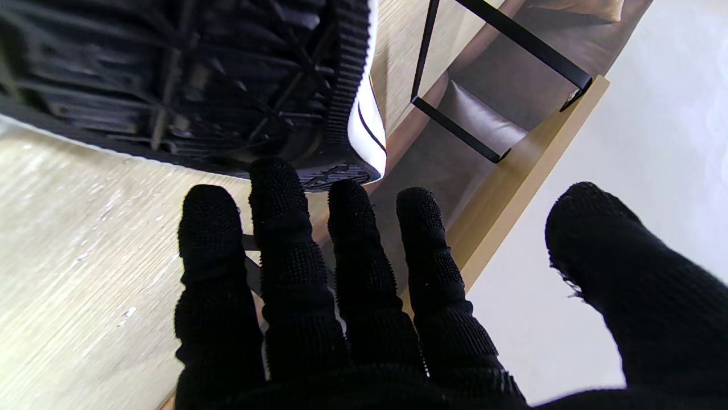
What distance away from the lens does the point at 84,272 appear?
0.141 m

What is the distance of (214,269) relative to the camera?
84 mm

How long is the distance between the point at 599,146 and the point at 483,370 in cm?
50.9

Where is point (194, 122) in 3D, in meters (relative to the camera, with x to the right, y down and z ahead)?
(-0.040, -0.018, 0.070)

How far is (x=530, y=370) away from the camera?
394 mm

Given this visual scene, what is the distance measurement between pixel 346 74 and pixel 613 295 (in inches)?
2.73

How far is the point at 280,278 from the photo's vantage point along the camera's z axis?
0.260ft

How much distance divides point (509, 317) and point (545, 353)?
0.193 feet

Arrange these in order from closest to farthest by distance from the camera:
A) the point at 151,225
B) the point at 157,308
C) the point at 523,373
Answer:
the point at 151,225 < the point at 157,308 < the point at 523,373

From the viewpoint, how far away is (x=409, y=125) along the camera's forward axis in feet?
1.577

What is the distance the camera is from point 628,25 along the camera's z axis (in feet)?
1.722

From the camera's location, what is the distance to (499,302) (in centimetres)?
41.8

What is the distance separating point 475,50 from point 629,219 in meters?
0.535

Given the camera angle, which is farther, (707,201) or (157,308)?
(707,201)

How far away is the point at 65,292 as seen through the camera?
5.47 inches

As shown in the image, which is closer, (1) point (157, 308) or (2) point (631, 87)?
(1) point (157, 308)

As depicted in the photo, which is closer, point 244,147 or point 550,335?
point 244,147

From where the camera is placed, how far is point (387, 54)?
0.264m

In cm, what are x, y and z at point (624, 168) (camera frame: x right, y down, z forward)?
(37.2, -4.9, 45.4)

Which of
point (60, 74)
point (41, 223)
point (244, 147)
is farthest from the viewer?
point (41, 223)

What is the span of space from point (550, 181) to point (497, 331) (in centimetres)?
23.0

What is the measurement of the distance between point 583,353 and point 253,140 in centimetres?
47.8

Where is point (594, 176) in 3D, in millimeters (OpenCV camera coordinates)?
(327, -37, 454)
